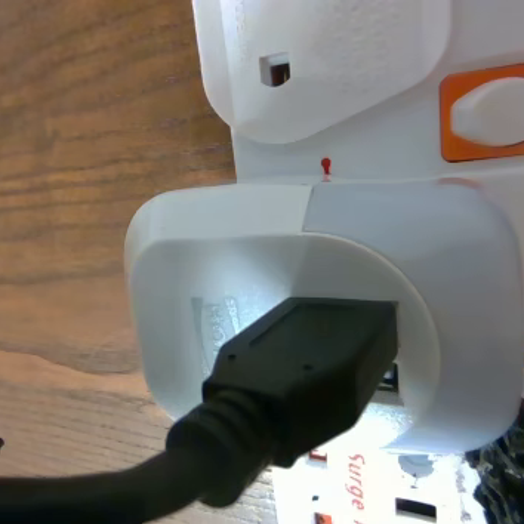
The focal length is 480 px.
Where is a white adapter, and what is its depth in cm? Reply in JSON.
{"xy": [332, 281], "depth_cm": 6.9}
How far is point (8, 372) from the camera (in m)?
0.212
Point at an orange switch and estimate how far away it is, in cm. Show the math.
Location: (502, 110)
Opposite edges: (503, 67), (512, 154)
Apparent size = √((512 − 503)² + (154 − 67)²) = 87 px
Physical size ≈ 1.5 cm
Distance = focal length × physical size / apparent size = 480 × 1.5 / 87 = 8.3 cm
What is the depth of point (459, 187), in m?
0.072
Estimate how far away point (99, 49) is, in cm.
14.7
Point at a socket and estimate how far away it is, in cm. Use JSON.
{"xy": [509, 46], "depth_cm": 8.1}
